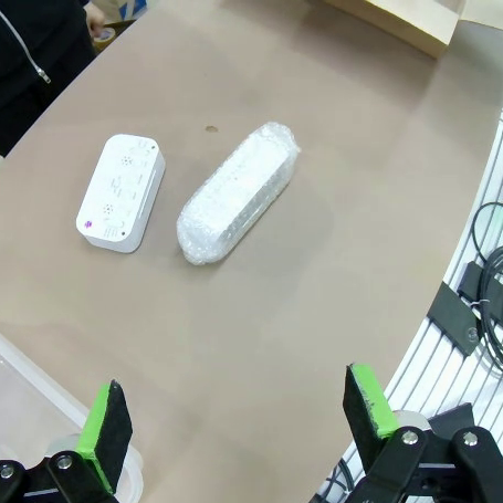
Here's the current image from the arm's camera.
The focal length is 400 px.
<question>Is the bare clock farther from the camera than the slotted rail, or is it the other way around?</question>
<answer>The slotted rail is the farther one.</answer>
<question>Tell me the width of the bare clock in the real world. Answer in centimeters. A rough figure will do.</question>
<answer>Approximately 8 centimetres.</answer>
